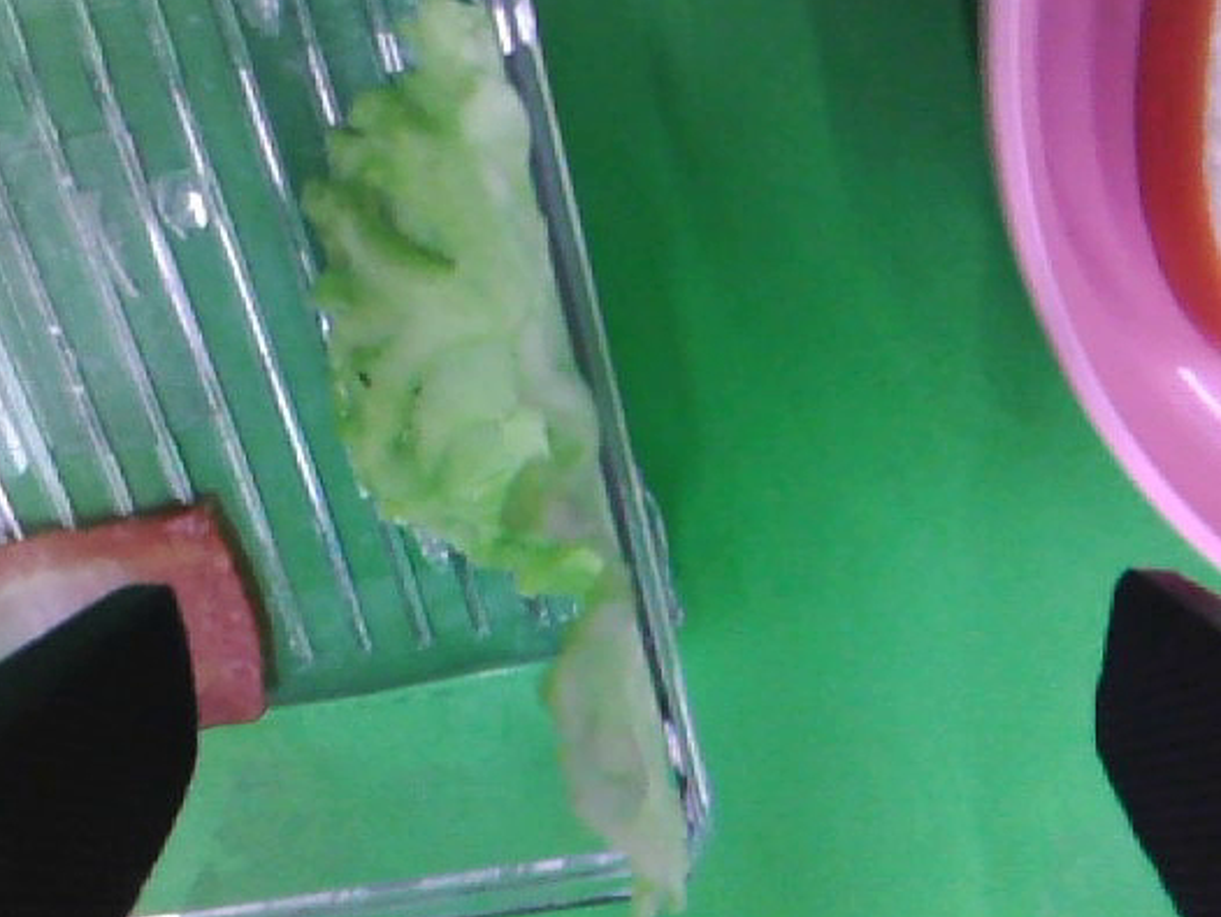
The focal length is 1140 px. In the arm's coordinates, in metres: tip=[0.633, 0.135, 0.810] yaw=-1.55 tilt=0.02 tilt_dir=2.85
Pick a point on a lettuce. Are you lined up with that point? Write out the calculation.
Lettuce: at (467, 419)
Where the gripper would land: (642, 378)
Error right in the image: about -0.028 m
Error up in the image: about -0.004 m
Image right, in the arm's axes = (cos(yaw), sin(yaw)) = (cos(-1.55), sin(-1.55)) = (0.021, -1.000)
Image up, in the arm's axes = (-sin(yaw), cos(yaw)) = (1.000, 0.021)
Move = error right * image right + error up * image up = -0.028 * (0.021, -1.000) + (-0.004) * (1.000, 0.021) = (-0.005, 0.028) m
New position = tip + move = (0.633, 0.135) + (-0.005, 0.028) = (0.628, 0.163) m
Distance to move = sqrt((-0.005)^2 + 0.028^2) = 0.028 m
Lined up (within 0.02 m)? 0.028 >= 0.02, so no
